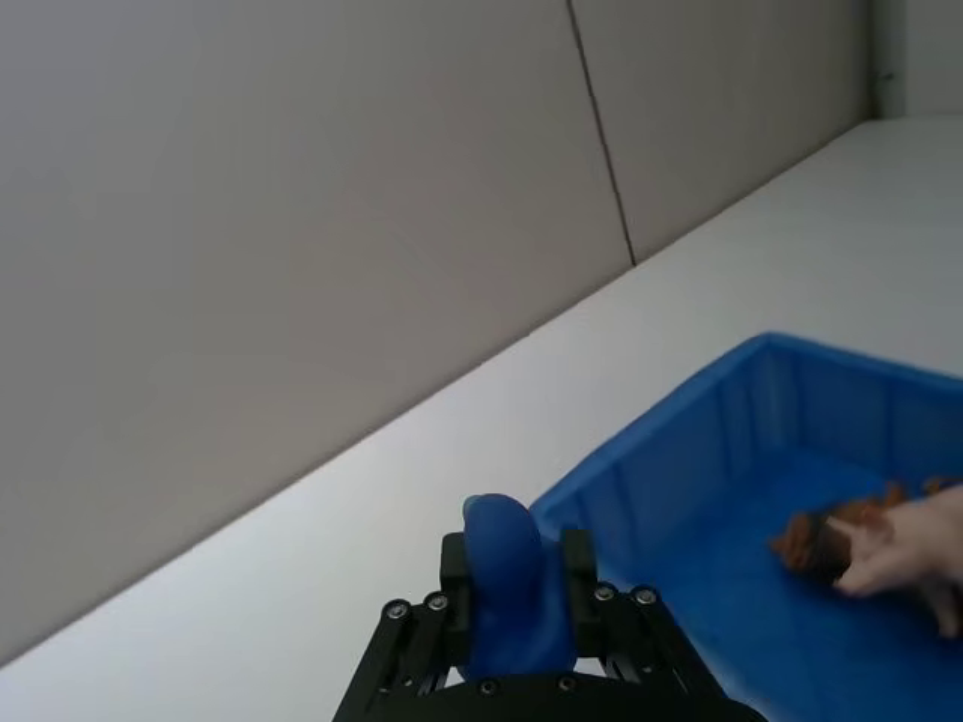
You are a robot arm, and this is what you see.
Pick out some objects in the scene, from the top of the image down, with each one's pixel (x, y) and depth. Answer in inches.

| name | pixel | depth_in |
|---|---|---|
| blue plastic bin | [686, 501] | 12.4 |
| pink toy pig | [918, 545] | 8.1 |

